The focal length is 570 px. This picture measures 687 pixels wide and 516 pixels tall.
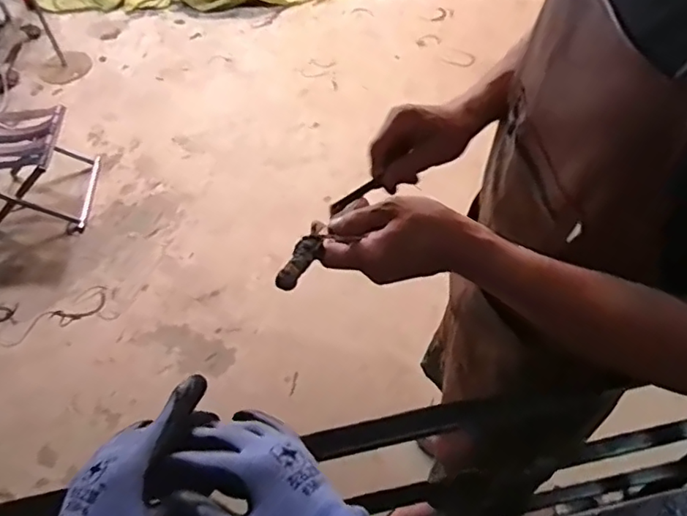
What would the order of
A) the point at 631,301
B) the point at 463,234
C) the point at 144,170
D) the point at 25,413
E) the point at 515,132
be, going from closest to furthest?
the point at 631,301 < the point at 463,234 < the point at 515,132 < the point at 25,413 < the point at 144,170

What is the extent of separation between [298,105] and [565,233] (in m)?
2.046

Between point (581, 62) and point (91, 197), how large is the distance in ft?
6.805

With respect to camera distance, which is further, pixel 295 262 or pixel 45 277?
pixel 45 277

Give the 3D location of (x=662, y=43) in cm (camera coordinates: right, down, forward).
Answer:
(21.4, -14.4, 38.1)

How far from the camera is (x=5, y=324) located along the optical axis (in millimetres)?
1884

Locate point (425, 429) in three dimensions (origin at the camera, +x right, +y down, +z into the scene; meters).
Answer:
(0.068, 0.142, 0.474)

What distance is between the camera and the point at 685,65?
1.206ft

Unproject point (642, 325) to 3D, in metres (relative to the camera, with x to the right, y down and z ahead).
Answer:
(0.227, 0.051, 0.432)

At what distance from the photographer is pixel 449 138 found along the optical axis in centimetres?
61.7

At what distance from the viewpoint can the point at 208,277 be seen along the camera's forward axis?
1900 mm

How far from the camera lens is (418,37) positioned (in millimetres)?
2714

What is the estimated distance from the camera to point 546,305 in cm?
48.2

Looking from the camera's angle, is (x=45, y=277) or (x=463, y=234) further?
(x=45, y=277)

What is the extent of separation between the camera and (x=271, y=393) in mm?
1671

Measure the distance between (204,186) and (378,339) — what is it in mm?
998

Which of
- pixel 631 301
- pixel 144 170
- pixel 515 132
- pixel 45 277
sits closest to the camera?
pixel 631 301

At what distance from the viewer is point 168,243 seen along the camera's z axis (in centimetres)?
205.2

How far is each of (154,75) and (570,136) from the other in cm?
252.0

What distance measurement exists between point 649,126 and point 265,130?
2.060 m

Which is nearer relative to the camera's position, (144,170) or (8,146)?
(8,146)

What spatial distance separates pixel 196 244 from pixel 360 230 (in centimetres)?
158.7

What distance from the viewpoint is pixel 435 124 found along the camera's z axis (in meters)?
0.609
